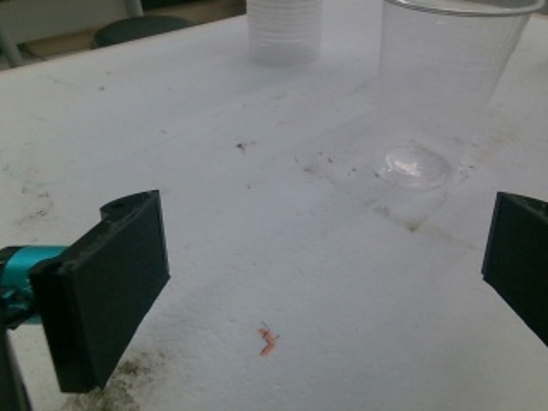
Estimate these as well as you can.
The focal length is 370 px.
1. What's the distance to the spot at x=202, y=249 from the camera position? Use cm. Just the number.
17.6
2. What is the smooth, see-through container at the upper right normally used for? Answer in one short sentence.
It is normally used for holding drinks.
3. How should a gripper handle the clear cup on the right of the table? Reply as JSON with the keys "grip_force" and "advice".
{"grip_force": "gentle", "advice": "Close slowly around the sides and avoid squeezing hard, as the thin wall could bend or crack."}
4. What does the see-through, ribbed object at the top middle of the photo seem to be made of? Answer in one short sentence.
It seems to be made of thin, translucent plastic.
